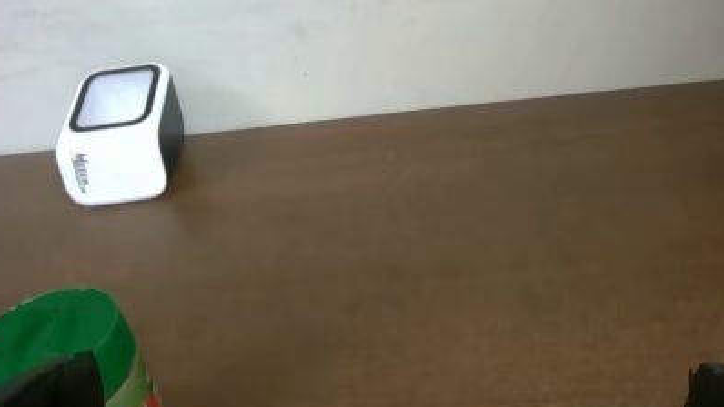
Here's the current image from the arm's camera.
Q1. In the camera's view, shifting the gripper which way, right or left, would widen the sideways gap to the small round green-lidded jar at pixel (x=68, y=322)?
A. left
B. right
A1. B.

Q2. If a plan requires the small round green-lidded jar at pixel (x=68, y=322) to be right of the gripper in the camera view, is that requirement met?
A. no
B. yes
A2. A.

